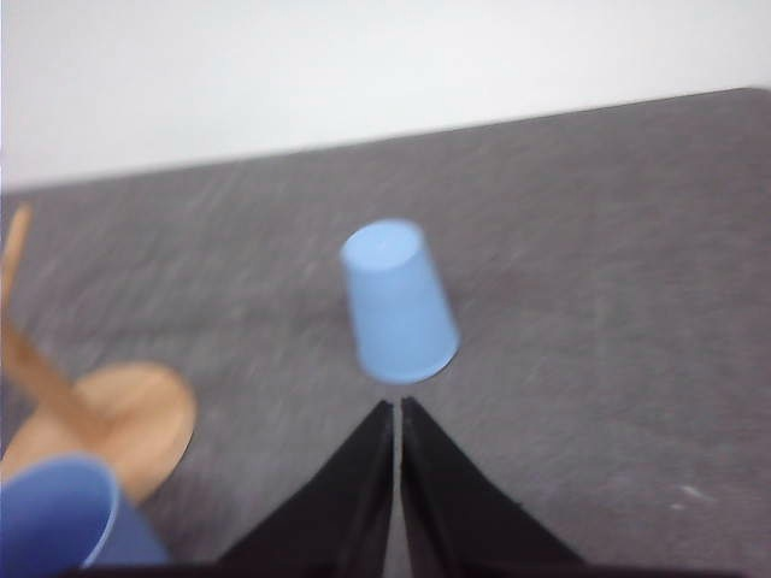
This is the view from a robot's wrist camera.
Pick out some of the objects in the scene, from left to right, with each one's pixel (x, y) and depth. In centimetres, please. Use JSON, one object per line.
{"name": "light blue cup", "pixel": [70, 511], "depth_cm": 30.7}
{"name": "wooden mug holder", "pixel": [139, 418], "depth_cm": 42.9}
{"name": "light blue cup", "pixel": [405, 330], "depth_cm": 39.8}

